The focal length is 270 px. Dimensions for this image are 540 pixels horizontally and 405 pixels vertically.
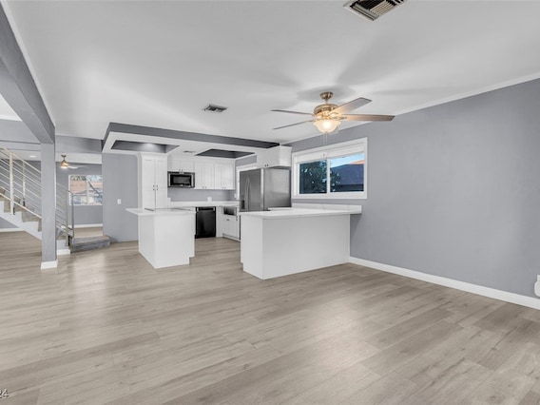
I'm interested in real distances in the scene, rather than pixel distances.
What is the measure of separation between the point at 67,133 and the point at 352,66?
561cm

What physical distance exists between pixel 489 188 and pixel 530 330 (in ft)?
5.00

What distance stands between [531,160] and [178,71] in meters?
3.77

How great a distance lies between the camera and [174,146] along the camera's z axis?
6.09 meters

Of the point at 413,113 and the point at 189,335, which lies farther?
the point at 413,113

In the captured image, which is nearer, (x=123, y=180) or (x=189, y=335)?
(x=189, y=335)

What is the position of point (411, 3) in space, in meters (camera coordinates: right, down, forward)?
(0.91, -1.29, 1.82)

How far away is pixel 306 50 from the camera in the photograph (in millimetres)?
2375

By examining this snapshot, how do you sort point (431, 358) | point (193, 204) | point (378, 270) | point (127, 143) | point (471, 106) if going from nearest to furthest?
point (431, 358) < point (471, 106) < point (378, 270) < point (127, 143) < point (193, 204)

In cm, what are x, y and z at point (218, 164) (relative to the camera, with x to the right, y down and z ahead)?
(-156, -112, 809)

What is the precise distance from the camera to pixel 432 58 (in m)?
2.56

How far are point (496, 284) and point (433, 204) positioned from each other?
1128 millimetres

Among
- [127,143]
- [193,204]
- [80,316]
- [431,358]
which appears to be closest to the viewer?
[431,358]

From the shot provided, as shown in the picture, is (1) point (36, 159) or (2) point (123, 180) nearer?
(2) point (123, 180)

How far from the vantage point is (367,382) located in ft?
5.75

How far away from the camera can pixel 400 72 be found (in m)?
2.83

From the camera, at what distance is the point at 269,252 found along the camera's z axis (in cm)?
387

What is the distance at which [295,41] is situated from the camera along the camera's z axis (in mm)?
2230

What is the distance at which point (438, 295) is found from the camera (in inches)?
131

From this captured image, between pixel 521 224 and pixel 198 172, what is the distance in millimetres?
6711

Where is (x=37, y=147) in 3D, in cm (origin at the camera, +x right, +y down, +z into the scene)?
(-519, -122, 589)

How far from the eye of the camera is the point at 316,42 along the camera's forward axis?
225cm

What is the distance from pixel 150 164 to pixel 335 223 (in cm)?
451
